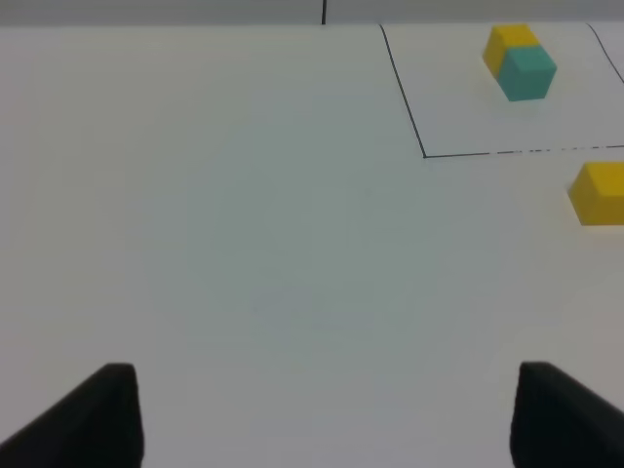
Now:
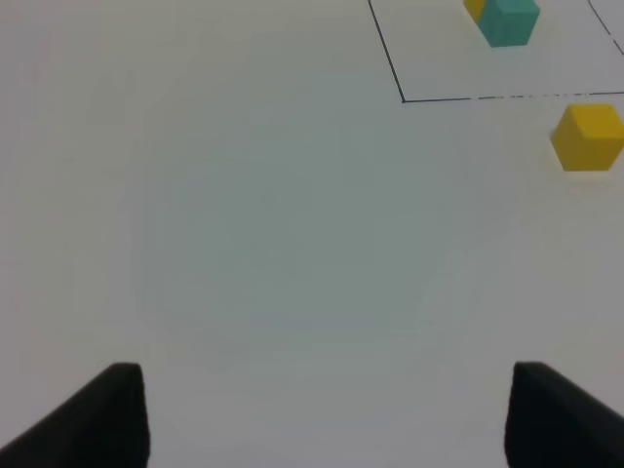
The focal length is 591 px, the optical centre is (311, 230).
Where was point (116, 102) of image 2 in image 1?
[156, 161]
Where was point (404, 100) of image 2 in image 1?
[425, 156]
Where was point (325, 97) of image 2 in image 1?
[350, 154]
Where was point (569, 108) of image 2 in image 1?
[586, 166]
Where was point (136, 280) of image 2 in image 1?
[174, 334]
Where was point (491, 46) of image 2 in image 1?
[510, 100]
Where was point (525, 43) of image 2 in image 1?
[542, 97]
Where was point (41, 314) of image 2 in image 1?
[88, 367]
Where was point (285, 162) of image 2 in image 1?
[312, 218]
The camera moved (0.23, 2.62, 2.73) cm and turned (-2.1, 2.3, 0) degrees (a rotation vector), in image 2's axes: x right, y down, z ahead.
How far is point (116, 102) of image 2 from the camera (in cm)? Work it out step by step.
Same point in image 1: (156, 161)
Lens distortion: small
Without the rotation = (156, 161) rotated by (2.1, -2.3, 0) degrees = (130, 138)
Disparity in y = 138 − 102 = 36 px
Pixels from centre = 138 − 230 = -92 px
Depth = (focal length × move down − pixels from centre × move ahead) ÷ disparity = (591 × 2.62 − (-92) × 2.73) ÷ 36 = (1548.42 − (-251.16)) ÷ 36 = 1799.58 ÷ 36 = 50.0 cm
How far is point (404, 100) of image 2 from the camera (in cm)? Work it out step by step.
Same point in image 1: (425, 156)
Lens distortion: small
Without the rotation = (425, 156) rotated by (2.1, -2.3, 0) degrees = (401, 134)
Disparity in y = 134 − 100 = 34 px
Pixels from centre = 134 − 230 = -96 px
Depth = (focal length × move down − pixels from centre × move ahead) ÷ disparity = (591 × 2.62 − (-96) × 2.73) ÷ 34 = (1548.42 − (-262.08)) ÷ 34 = 1810.5 ÷ 34 = 53.2 cm
